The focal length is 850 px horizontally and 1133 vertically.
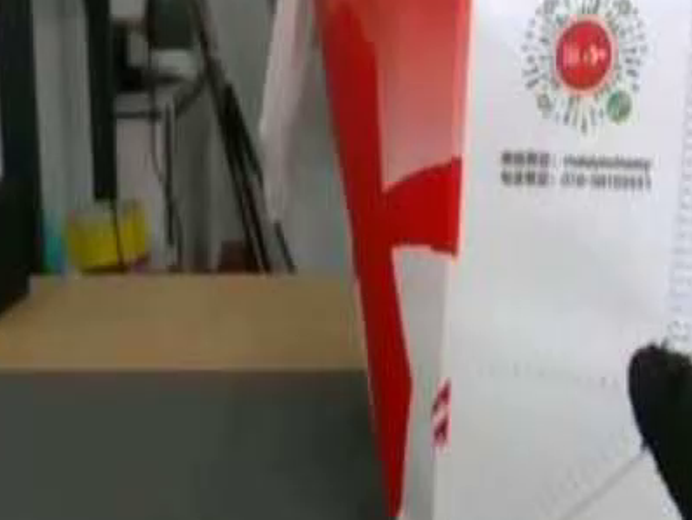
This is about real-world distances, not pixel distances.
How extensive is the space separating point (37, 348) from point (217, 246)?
8.415 ft

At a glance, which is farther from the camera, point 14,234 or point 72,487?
point 14,234

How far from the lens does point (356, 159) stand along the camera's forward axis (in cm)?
42.7

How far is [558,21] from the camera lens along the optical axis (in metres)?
0.369

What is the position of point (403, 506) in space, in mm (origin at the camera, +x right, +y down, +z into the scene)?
(26, 90, 415)

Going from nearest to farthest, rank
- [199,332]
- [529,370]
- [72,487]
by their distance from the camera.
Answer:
[529,370] < [72,487] < [199,332]

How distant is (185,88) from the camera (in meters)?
2.494

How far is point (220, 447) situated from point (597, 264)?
0.285 meters

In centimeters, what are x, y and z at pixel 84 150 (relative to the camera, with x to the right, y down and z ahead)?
(-48.4, -15.2, 152.9)

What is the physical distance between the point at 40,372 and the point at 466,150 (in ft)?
1.395

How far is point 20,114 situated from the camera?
1.003 metres

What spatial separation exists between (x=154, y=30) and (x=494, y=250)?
2.414 metres

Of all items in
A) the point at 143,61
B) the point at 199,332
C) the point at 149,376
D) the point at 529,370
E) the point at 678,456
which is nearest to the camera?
the point at 678,456

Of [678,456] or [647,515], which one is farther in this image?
[647,515]

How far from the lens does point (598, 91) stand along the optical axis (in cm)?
36.9

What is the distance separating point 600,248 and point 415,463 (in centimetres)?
10.6

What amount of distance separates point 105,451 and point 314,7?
261 millimetres

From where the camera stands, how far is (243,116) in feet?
10.030

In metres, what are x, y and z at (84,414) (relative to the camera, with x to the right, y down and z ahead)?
(-0.193, 0.085, 0.601)

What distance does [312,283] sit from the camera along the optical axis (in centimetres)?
90.3

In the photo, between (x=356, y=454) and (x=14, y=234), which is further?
(x=14, y=234)

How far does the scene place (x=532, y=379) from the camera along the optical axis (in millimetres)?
380

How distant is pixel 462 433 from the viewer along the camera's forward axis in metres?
0.385
